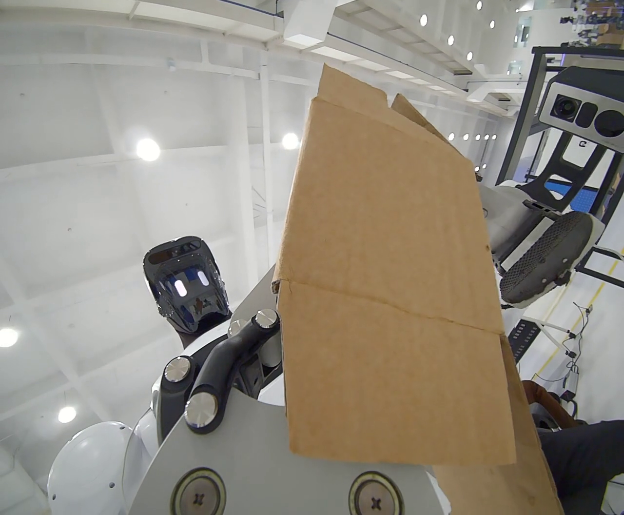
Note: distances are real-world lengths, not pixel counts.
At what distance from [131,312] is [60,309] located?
76.4 centimetres

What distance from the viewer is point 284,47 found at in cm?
282.7

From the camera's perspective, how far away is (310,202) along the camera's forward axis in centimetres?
7.2

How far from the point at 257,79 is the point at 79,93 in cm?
192.0

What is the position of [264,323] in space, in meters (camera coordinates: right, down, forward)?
(-0.012, 0.026, 0.085)

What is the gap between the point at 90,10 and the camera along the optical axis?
6.327 ft

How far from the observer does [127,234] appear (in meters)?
2.929

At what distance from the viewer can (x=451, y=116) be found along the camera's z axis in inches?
184.51

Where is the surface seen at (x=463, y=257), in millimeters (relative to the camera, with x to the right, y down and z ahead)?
(58, 2, 77)

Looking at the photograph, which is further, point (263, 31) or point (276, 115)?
point (276, 115)

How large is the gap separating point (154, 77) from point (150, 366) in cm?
381.3

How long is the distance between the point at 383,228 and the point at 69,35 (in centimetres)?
360.0

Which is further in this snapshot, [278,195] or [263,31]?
[278,195]

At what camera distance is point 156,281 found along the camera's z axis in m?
0.495

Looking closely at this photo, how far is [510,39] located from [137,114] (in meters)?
5.736

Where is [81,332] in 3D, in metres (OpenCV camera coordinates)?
(-2.759, 1.052, 2.951)

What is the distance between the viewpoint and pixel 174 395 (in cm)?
6.8

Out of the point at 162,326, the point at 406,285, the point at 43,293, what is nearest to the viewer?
the point at 406,285

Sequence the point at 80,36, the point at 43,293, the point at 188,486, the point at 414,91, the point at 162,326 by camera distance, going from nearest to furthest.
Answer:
the point at 188,486, the point at 80,36, the point at 43,293, the point at 162,326, the point at 414,91

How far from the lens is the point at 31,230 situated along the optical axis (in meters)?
2.444

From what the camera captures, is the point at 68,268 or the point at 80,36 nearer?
the point at 80,36

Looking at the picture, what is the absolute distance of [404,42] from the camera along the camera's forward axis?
138.36 inches

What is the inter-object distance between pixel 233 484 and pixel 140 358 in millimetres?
4267
